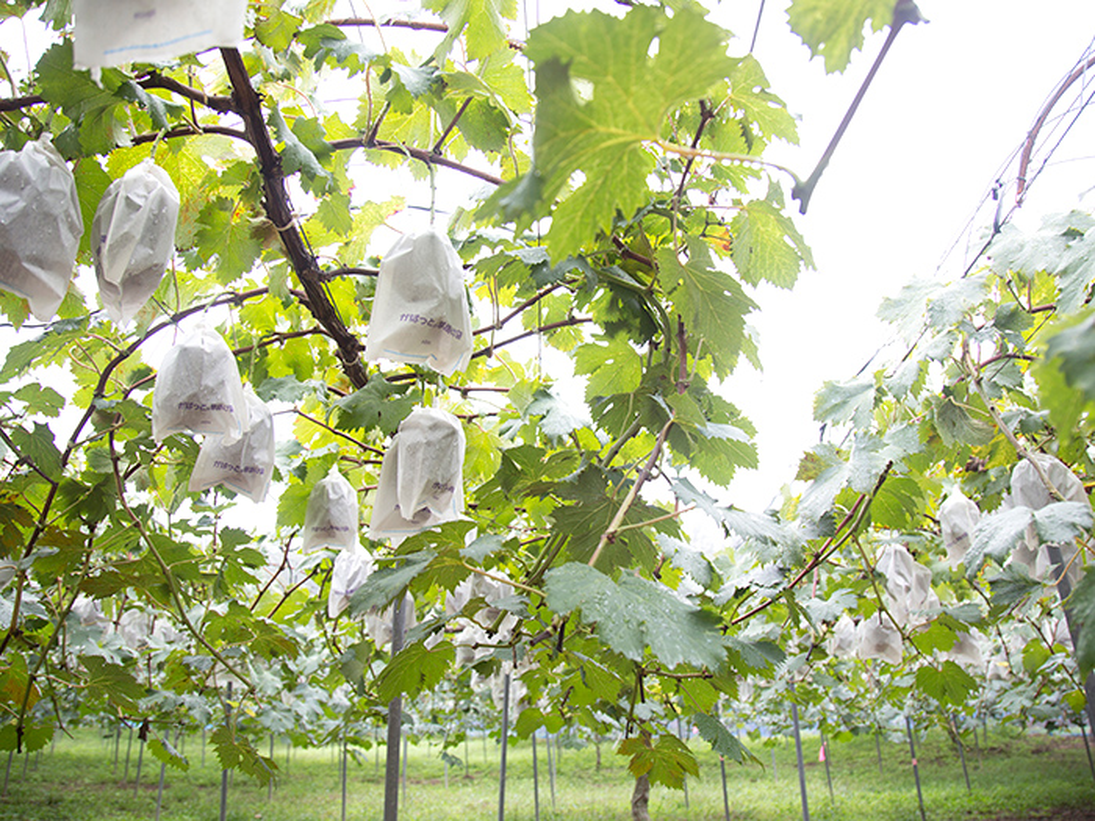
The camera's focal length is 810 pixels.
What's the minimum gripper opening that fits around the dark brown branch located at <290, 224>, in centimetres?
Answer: 3.4
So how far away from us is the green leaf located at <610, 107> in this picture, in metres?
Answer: 0.577
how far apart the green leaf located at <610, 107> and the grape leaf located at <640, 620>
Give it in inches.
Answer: 18.7
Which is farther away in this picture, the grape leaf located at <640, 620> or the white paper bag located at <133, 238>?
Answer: white paper bag
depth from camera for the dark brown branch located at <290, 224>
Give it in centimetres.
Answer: 140.2
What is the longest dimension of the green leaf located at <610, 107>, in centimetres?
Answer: 18.5
